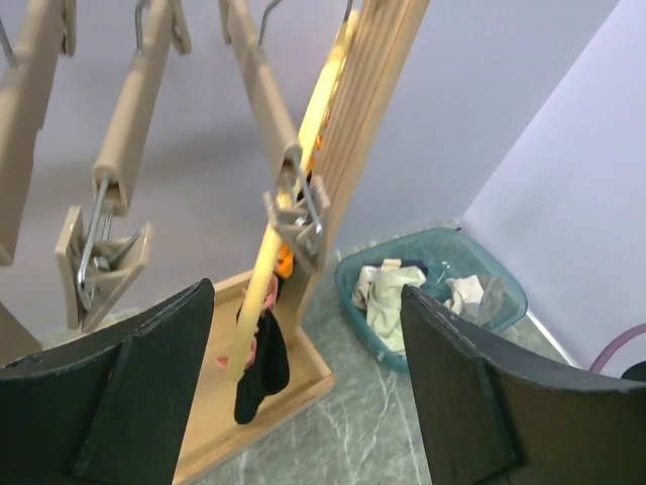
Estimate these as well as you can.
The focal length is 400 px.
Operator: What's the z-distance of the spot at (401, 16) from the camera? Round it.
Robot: approx. 27 cm
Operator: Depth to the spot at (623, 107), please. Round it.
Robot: approx. 68 cm
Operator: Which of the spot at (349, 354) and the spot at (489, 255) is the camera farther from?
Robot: the spot at (489, 255)
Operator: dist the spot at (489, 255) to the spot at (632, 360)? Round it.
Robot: approx. 33 cm
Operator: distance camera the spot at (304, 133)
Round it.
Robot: approx. 24 cm
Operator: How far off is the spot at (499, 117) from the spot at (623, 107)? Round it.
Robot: approx. 20 cm
